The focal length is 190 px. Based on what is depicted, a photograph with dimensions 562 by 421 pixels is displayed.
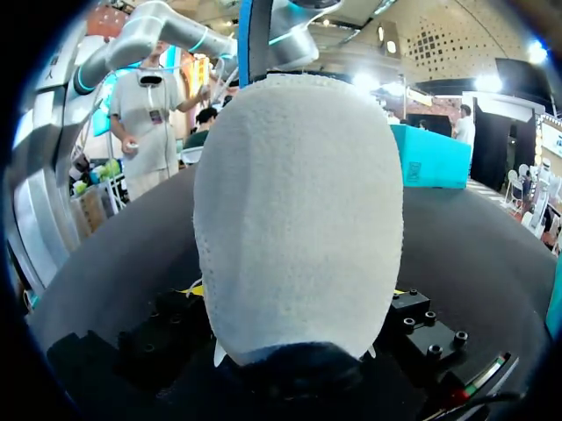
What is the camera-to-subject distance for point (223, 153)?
0.049m

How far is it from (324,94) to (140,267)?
0.222 m

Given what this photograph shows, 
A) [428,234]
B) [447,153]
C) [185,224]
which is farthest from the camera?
[447,153]

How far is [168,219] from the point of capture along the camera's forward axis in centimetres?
24.3

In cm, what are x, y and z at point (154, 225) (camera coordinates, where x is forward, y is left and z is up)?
(22.6, 21.5, -1.6)

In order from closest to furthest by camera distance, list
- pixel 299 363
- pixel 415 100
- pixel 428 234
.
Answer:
pixel 299 363 < pixel 428 234 < pixel 415 100

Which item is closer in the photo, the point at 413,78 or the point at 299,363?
the point at 299,363

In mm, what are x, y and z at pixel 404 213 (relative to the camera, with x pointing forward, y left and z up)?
(249, -171, 3)

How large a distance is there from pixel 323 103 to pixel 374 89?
237.31 inches

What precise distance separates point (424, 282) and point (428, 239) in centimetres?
8.1

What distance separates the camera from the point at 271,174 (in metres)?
0.046

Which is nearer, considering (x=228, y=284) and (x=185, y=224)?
(x=228, y=284)

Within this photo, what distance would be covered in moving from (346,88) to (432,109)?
611.4 centimetres

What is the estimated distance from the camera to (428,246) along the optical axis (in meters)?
0.172

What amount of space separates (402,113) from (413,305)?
19.149 ft

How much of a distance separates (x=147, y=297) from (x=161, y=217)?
17.9 cm

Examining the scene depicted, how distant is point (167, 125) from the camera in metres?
0.814

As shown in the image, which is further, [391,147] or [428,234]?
[428,234]

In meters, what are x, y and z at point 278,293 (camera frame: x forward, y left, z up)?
(0.046, 0.004, -0.021)

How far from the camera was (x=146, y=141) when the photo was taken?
68.7 cm

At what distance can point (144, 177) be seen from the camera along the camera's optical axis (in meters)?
0.717

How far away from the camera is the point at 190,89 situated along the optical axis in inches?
128.01

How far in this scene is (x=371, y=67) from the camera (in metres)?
3.847
